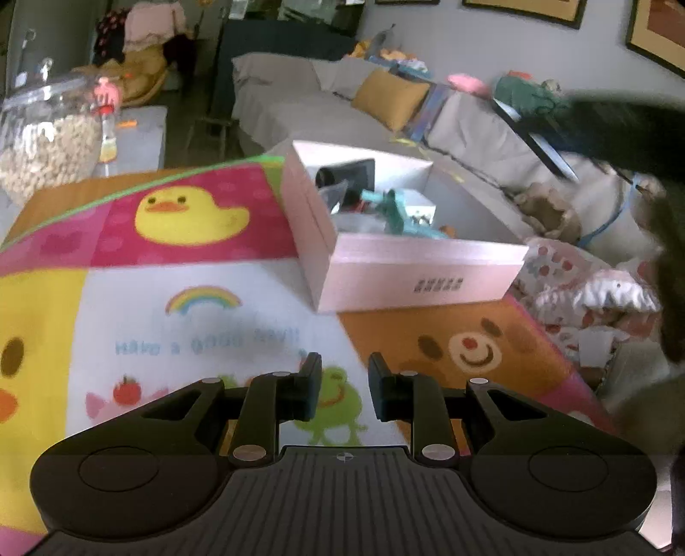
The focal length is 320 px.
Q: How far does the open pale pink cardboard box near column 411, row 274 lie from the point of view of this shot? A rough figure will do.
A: around 24 centimeters
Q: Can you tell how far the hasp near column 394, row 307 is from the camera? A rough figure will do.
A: not visible
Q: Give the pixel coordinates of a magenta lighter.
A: no magenta lighter visible
